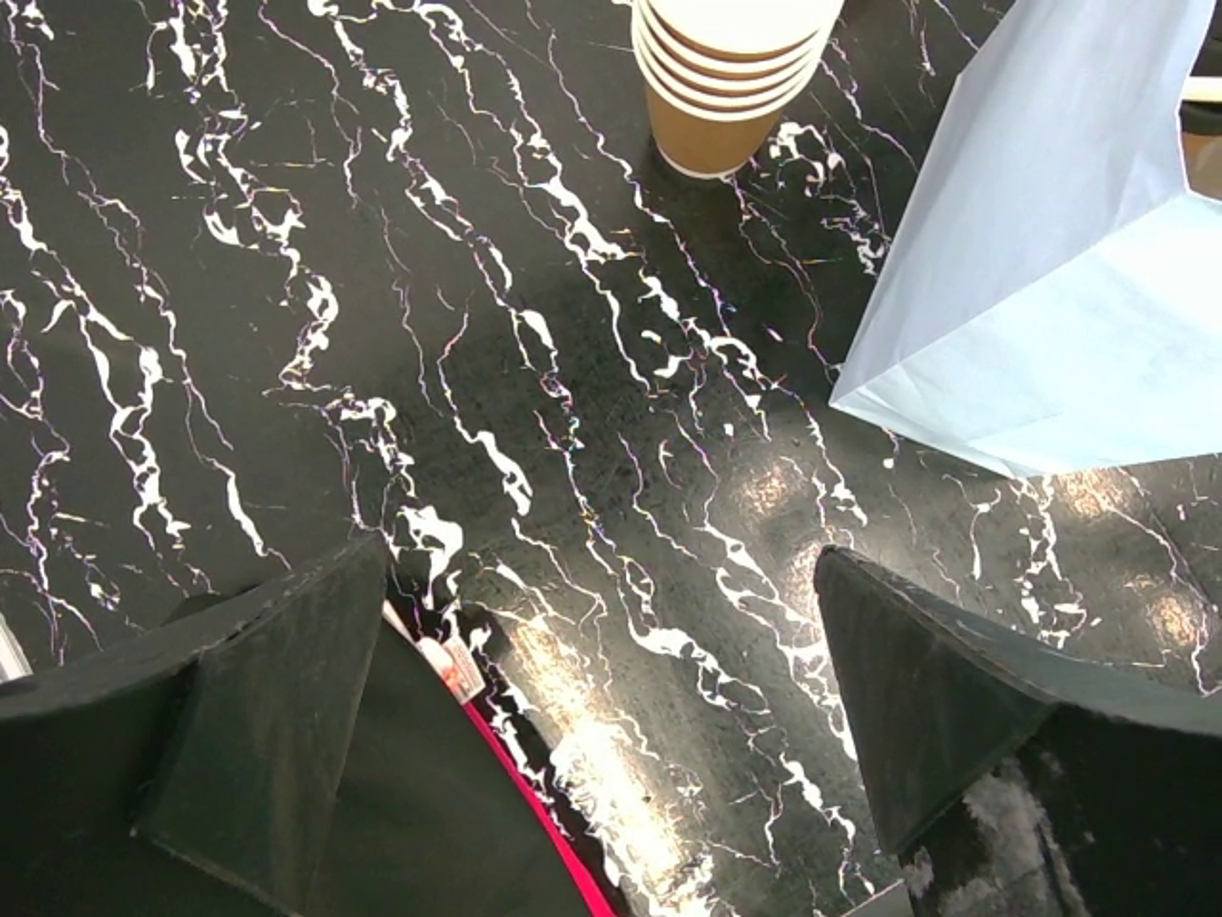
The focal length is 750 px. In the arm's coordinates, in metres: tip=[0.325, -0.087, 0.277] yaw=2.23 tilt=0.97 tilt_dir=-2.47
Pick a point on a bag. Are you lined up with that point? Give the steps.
Bag: pixel (1041, 329)
Spot straight below the gripper: (618, 552)
Error right in the picture ≈ 0.132 m
Error up in the picture ≈ 0.070 m
Picture right, in the arm's axes = (cos(yaw), sin(yaw)) = (cos(2.23), sin(2.23)) = (-0.612, 0.790)
Picture up, in the arm's axes = (-sin(yaw), cos(yaw)) = (-0.790, -0.612)
Move = error right × picture right + error up × picture up = 0.132 × (-0.612, 0.790) + 0.070 × (-0.790, -0.612) = (-0.136, 0.061) m
New position = tip + move = (0.325, -0.087) + (-0.136, 0.061) = (0.189, -0.026) m
Length of the move = √((-0.136)² + 0.061²) = 0.149 m
Lined up (within 0.02 m)? 0.149 ≥ 0.02, so no
